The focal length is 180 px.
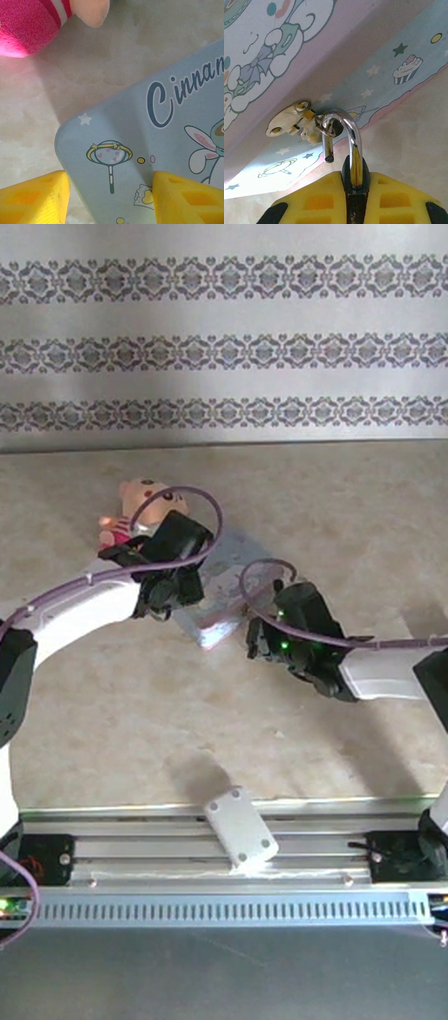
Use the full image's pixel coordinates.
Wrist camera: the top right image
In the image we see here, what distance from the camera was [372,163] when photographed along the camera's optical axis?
11.7cm

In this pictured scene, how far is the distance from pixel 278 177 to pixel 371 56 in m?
0.096

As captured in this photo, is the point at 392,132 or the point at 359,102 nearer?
the point at 359,102

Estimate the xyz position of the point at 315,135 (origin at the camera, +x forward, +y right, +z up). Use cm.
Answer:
(8.7, -1.0, -1.1)

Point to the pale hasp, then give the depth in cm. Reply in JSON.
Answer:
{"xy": [289, 120], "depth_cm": 7.4}

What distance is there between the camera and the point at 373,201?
0.065 m

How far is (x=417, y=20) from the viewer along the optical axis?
0.061m

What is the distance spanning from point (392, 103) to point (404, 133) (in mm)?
20

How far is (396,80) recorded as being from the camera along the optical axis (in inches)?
3.47

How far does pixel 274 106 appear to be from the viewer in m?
0.066

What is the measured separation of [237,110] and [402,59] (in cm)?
7.1

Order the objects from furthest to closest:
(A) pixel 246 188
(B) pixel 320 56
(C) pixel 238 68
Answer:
(A) pixel 246 188 > (C) pixel 238 68 > (B) pixel 320 56

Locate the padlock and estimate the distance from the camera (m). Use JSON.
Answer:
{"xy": [357, 167], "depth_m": 0.075}

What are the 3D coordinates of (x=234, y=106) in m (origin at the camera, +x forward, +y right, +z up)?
(0.079, -0.042, 0.002)

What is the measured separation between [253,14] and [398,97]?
0.086 meters

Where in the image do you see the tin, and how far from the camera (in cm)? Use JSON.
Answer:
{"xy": [406, 51], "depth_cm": 7.2}

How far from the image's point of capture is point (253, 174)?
0.322 ft

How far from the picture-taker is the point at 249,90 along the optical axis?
0.075 meters

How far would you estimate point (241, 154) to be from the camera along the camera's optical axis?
0.079 metres

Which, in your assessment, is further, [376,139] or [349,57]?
[376,139]
